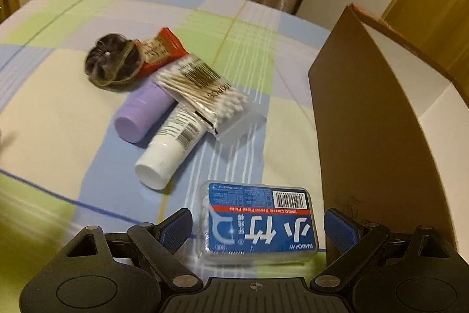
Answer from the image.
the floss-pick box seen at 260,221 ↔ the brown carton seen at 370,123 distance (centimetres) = 11.0
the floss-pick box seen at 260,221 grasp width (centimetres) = 5.7
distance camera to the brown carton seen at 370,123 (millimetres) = 172
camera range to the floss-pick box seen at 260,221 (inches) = 6.2
